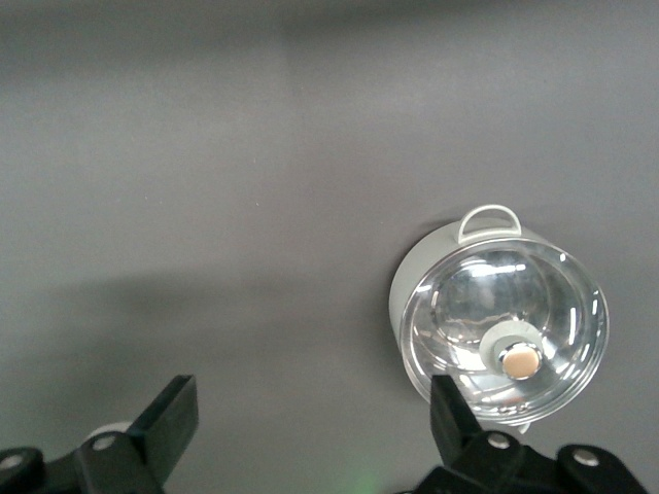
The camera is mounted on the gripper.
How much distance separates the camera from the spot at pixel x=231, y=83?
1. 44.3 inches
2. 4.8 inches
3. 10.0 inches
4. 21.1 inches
4
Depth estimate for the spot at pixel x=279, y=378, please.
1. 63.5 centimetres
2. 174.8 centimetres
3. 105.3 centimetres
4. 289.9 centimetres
1
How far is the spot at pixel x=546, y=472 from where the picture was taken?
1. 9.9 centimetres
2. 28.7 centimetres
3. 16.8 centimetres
1
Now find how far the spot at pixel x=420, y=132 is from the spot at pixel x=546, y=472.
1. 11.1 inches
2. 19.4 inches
2
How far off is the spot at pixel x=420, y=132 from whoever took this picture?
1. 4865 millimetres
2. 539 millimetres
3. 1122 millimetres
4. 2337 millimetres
2
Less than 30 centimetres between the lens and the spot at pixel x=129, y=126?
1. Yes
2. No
2
